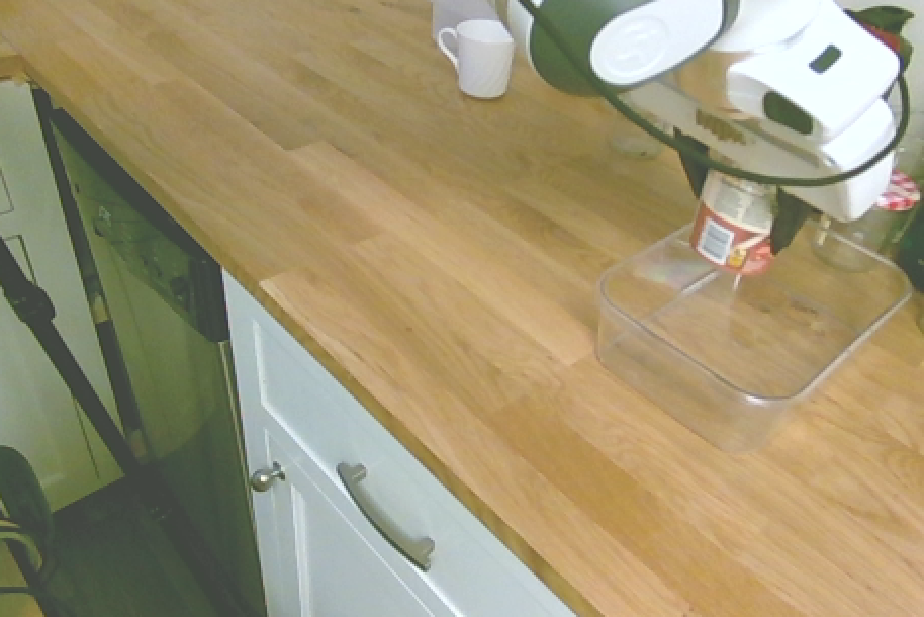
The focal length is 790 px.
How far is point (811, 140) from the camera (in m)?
0.454
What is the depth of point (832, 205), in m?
0.496
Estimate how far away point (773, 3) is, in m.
0.414
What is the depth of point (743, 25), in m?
0.422
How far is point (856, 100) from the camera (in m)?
0.428
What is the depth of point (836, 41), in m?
0.441
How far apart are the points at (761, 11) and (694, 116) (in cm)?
13.7
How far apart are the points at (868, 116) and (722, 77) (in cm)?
8.4
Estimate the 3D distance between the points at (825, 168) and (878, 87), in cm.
5.9
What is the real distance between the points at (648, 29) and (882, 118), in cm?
16.6
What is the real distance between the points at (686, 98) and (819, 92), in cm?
12.3
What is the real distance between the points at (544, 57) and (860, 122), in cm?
19.2
